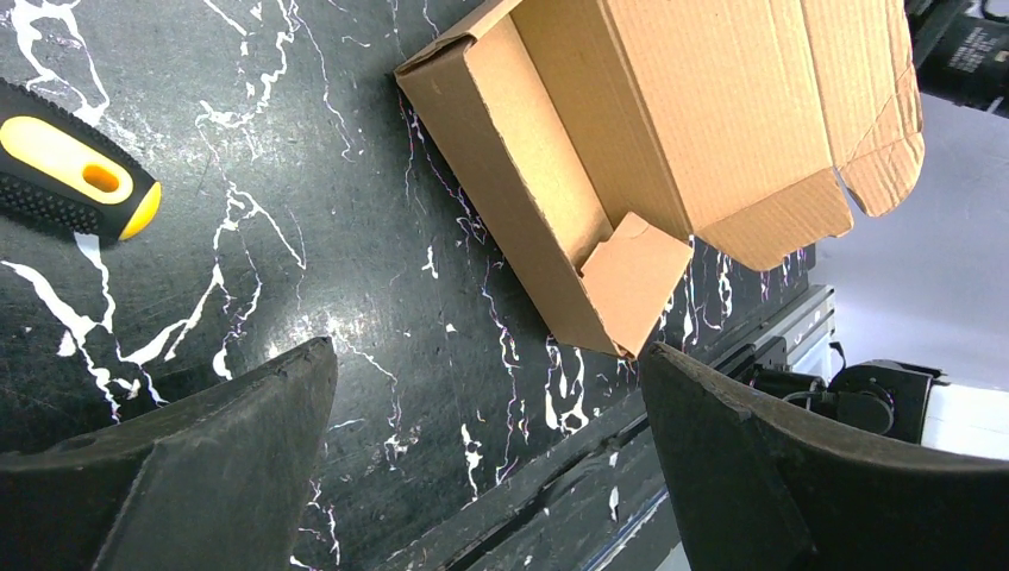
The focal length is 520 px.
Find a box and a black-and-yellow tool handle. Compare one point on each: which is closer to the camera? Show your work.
Box: at (643, 124), depth ≈ 28.8 cm
Black-and-yellow tool handle: at (75, 183), depth ≈ 13.5 cm
Comparison: 13.5 < 28.8
Closer to the camera: black-and-yellow tool handle
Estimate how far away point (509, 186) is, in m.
0.230
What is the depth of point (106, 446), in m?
0.072
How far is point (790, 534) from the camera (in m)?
0.075
